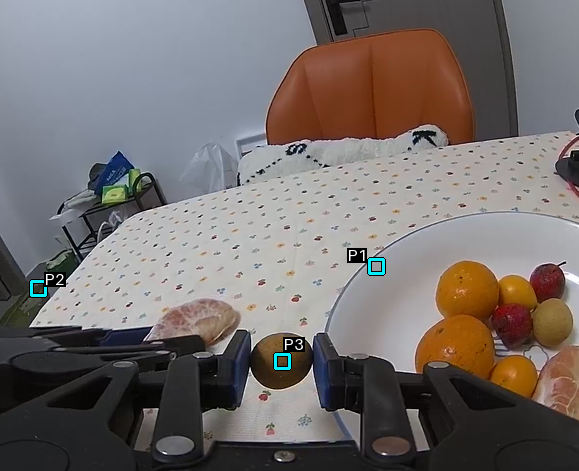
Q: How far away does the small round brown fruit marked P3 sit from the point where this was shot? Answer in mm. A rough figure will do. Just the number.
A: 120
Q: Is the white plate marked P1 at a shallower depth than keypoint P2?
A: Yep.
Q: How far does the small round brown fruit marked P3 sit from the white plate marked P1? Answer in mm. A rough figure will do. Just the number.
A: 123
